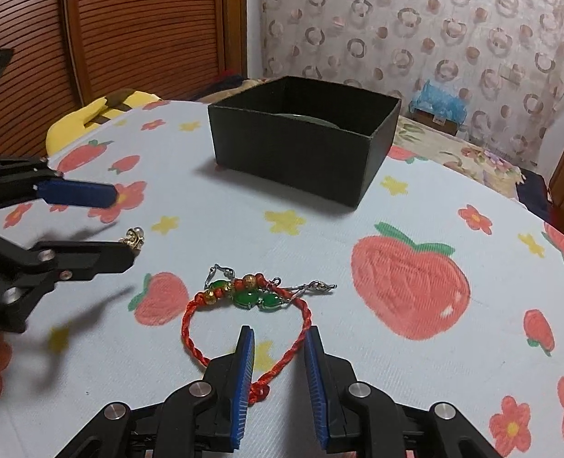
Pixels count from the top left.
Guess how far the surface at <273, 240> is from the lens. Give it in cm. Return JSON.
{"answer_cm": 17.4}

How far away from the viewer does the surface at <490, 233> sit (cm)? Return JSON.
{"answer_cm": 18.6}

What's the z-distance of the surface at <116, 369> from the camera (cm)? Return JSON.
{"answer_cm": 10.9}

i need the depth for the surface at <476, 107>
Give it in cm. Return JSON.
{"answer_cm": 145.1}

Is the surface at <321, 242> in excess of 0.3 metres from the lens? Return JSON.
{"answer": false}

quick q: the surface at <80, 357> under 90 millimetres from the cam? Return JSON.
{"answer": false}

